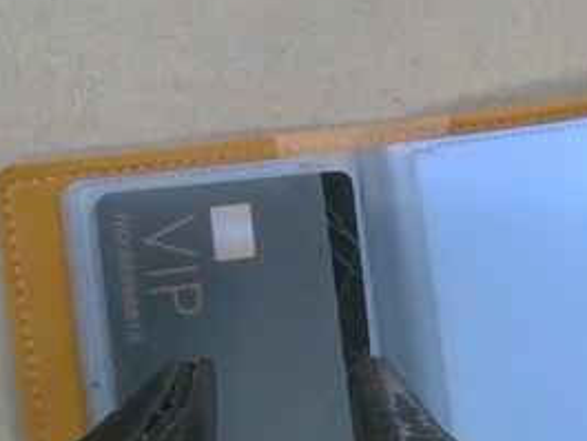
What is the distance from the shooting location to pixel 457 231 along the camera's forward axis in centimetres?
20.2

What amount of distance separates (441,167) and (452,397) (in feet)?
0.162

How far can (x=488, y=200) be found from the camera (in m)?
0.203

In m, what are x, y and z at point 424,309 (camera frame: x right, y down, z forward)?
(0.028, 0.019, 0.202)

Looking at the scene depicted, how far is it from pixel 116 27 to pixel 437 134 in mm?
76

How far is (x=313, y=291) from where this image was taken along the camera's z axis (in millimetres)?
196

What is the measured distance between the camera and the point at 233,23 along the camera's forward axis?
0.204 m

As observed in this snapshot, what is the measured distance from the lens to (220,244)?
0.624 ft

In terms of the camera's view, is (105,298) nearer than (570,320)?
Yes

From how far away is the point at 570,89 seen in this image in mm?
232

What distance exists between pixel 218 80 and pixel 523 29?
0.078 metres

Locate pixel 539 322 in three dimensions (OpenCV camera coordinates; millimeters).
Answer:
(53, 22, 204)

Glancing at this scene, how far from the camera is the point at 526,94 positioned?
0.228 m

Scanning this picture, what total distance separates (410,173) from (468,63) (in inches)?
1.48

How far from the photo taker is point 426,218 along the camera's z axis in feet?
0.663

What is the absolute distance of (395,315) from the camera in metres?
0.202

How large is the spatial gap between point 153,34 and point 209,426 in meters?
0.093

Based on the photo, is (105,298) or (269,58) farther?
(269,58)

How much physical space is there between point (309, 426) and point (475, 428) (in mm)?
37

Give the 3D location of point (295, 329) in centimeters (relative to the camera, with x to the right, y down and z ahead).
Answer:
(0.1, 2.2, 19.4)
